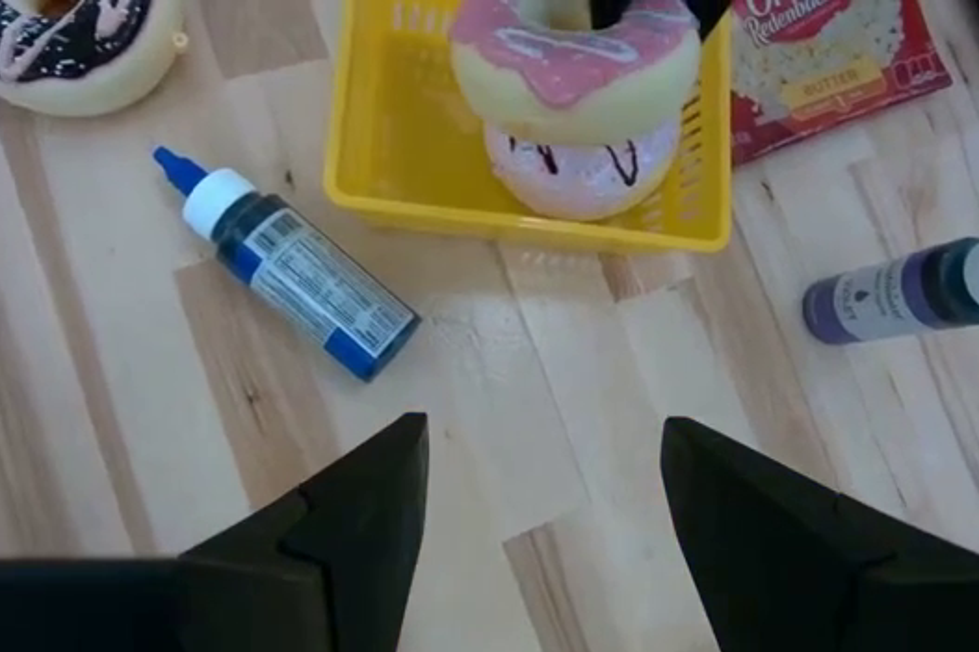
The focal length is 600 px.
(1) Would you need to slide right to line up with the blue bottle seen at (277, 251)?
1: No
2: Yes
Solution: 1
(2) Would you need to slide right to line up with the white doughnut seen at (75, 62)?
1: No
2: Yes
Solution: 1
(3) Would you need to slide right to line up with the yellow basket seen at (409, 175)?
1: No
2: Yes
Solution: 1
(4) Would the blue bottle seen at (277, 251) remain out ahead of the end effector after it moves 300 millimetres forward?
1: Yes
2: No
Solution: 2
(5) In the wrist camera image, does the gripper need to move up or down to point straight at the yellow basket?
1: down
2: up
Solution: 2
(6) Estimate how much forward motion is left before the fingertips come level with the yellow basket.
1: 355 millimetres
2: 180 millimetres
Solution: 2
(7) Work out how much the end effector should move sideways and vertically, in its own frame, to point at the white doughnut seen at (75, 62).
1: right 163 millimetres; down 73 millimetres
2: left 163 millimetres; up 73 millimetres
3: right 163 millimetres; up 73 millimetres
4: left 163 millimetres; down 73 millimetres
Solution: 2
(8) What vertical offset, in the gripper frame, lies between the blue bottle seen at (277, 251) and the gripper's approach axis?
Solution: up 7 millimetres
